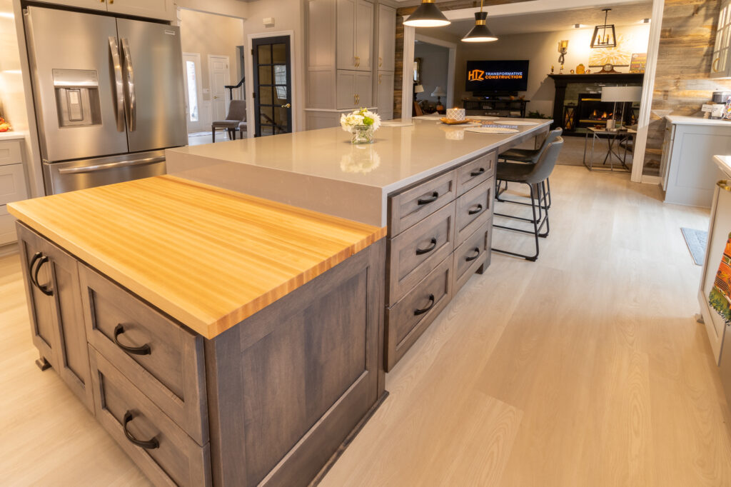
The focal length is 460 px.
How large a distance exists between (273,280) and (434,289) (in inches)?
50.4

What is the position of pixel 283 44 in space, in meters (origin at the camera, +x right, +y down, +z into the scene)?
(-1.20, -2.91, 6.76)

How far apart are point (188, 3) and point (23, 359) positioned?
525 cm

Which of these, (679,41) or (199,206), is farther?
(679,41)

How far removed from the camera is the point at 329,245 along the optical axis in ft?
4.28

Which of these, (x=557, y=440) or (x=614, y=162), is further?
(x=614, y=162)

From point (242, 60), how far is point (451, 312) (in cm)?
1090

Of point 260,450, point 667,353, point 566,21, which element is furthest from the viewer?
point 566,21

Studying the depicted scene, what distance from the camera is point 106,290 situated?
1212mm

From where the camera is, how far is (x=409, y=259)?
1.85 m

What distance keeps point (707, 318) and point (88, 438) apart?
2.67 m

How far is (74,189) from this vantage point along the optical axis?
3307 mm

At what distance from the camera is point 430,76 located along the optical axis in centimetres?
1362

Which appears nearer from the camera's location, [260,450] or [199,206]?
[260,450]

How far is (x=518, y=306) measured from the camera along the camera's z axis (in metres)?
2.66

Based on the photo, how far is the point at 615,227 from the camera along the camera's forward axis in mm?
4172

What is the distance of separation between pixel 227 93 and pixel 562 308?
11091 mm

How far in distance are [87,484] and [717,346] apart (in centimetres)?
238

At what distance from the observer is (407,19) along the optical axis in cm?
350

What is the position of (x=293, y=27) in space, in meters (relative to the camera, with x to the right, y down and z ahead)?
(-1.03, -3.07, 6.57)

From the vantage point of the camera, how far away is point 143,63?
3506 millimetres

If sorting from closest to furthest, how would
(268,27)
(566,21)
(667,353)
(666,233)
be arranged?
1. (667,353)
2. (666,233)
3. (268,27)
4. (566,21)

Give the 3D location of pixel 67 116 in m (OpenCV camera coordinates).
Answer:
(-2.05, -0.88, 3.18)
